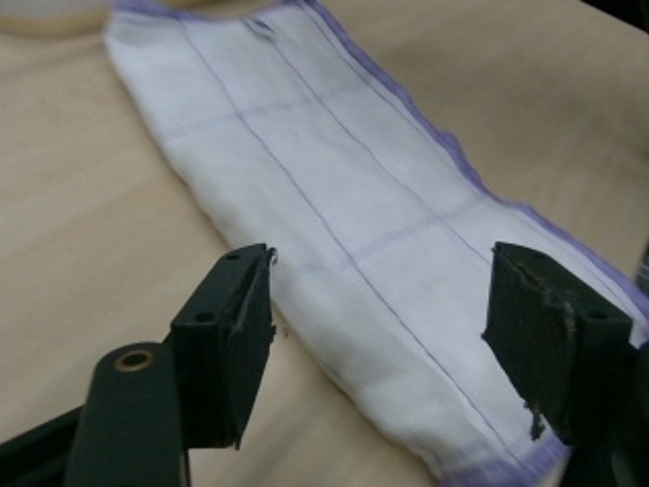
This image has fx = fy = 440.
Q1. Kindly provide the distance between the surface at (x=424, y=98) and the surface at (x=130, y=65). Give it in centimetres. Leave out the unit.
A1. 16.5

Q2. Say whether the surface at (x=130, y=65) is located less than 50 cm from the camera that shot this.
A2. Yes

Q3. Need depth of the surface at (x=47, y=341) from the camera. Give it in centimetres. Leave out the unit.
A3. 14.1

Q4. Using depth, how far is the surface at (x=205, y=390) from the surface at (x=59, y=299) (centimetres)? Leave out the unit.
A4. 10.6

Q5. From where this photo was taken, how far away is the surface at (x=274, y=35) (centimetres)? Leave out the unit.
A5. 27.9

Q6. Kindly provide the distance between the surface at (x=47, y=341) and the surface at (x=274, y=35). Give it in centimetres. Leave out the unit.
A6. 22.0

Q7. I need to know if the surface at (x=205, y=390) is closer than 16 cm to the camera.
A7. Yes

Q8. How far away from the viewer does the surface at (x=59, y=299) sit (centimetres)? Leave out the unit.
A8. 15.0

